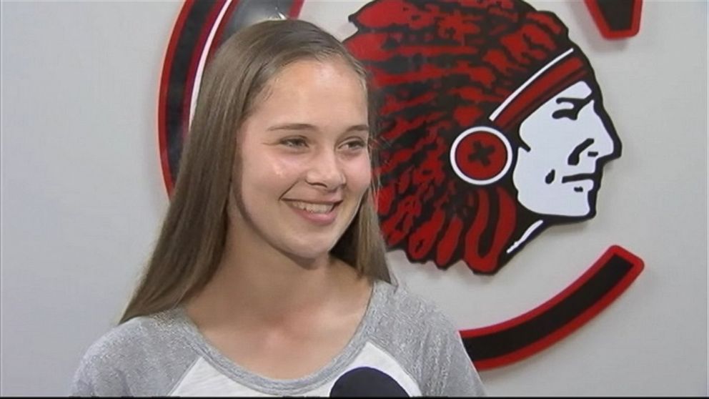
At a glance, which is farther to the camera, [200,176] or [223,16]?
[223,16]

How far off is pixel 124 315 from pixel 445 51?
614 millimetres

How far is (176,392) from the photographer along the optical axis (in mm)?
696

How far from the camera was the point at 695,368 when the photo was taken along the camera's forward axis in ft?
4.25

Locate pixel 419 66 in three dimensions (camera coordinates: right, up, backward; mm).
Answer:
(91, 187, -1206)

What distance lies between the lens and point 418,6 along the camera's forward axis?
120 cm

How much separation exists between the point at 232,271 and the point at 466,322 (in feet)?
1.82

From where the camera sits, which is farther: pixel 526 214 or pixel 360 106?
pixel 526 214

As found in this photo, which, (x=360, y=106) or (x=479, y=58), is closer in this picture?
(x=360, y=106)

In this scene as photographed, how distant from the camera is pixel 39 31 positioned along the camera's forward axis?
1184 mm

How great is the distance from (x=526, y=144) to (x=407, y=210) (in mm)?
194

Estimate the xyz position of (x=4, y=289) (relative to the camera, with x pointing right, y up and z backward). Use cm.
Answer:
(-49, -13, -121)

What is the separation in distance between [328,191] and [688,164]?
74 cm

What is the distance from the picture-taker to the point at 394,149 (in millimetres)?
1214

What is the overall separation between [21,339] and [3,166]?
0.25 m

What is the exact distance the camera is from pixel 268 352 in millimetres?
771

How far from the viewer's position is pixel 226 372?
74 centimetres

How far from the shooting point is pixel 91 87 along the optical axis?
1190 millimetres

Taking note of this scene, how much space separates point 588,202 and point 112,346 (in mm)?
744

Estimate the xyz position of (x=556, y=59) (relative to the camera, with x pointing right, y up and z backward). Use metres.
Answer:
(0.28, 0.20, -1.21)

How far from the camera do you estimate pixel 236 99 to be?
0.73 metres
